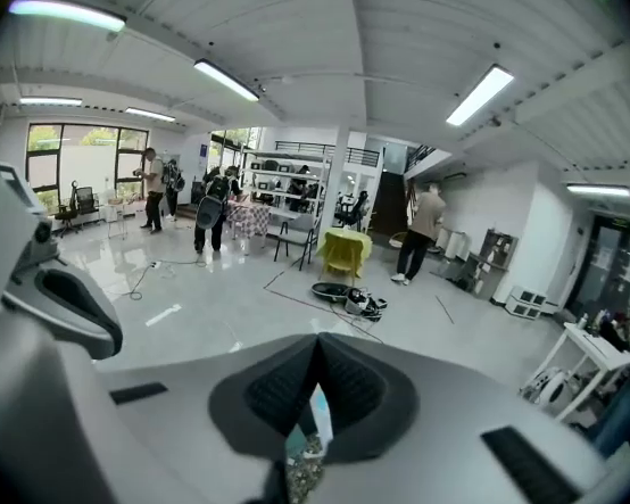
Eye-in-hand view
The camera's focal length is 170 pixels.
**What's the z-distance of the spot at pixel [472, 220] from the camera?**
342 centimetres

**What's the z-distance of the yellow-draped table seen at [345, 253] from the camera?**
243 centimetres

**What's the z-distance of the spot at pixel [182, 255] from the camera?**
226 centimetres

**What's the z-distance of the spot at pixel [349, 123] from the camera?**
300 centimetres

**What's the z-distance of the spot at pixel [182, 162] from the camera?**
449 centimetres

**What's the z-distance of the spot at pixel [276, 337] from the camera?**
135 centimetres

